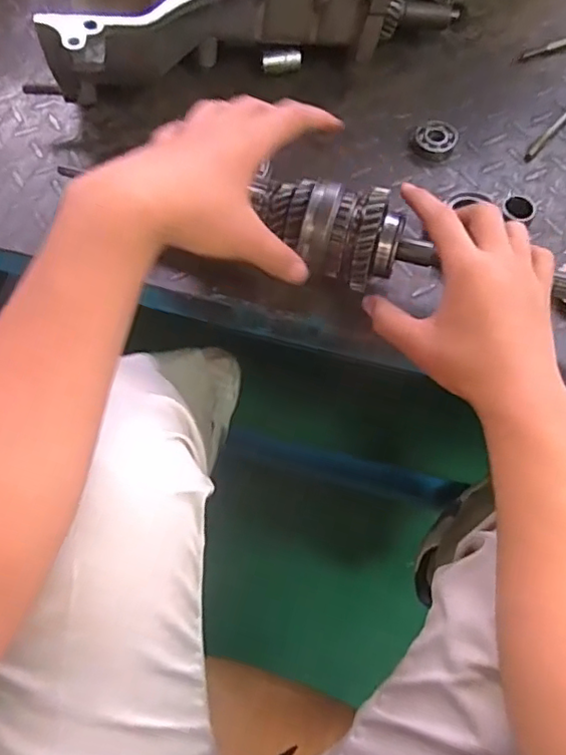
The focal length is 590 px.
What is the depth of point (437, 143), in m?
0.553
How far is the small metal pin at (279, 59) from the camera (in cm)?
59.0
